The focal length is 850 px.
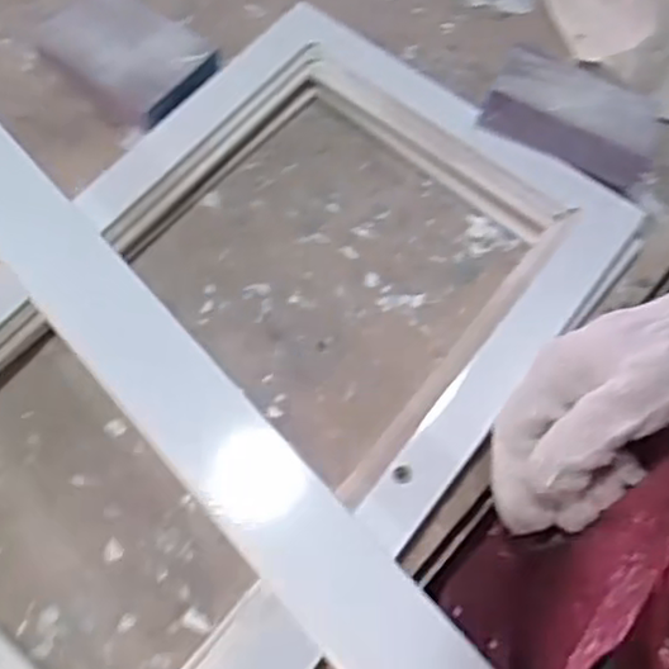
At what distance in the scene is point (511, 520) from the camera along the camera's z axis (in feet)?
1.394

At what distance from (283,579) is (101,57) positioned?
345 millimetres

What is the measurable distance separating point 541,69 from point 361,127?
11.5 cm

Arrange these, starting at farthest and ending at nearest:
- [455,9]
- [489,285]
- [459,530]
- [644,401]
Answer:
[455,9]
[489,285]
[459,530]
[644,401]

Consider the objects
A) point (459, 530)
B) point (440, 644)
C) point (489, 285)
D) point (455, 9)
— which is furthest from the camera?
point (455, 9)

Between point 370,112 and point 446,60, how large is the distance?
0.082m

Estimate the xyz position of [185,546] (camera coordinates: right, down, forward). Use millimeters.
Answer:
(-73, 103, 421)

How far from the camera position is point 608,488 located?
1.436 feet

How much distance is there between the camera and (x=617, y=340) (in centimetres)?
40.3

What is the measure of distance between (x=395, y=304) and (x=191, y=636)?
0.204 m

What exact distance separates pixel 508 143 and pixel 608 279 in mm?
98

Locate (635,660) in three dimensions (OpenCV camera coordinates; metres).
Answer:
(0.124, 0.134, 0.369)

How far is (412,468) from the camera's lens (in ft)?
1.382

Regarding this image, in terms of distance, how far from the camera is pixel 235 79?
51.0cm

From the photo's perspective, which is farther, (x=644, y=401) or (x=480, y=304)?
(x=480, y=304)

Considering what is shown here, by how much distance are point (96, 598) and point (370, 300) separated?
0.211 metres

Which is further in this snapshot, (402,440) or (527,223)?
(527,223)

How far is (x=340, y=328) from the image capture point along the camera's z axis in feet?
1.562

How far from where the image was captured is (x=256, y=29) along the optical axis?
0.558 m

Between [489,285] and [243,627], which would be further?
[489,285]

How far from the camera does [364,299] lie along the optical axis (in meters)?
0.484

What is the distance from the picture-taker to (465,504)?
1.469 feet

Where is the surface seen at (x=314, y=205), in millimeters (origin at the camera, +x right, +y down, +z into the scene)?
(-12, -77, 504)
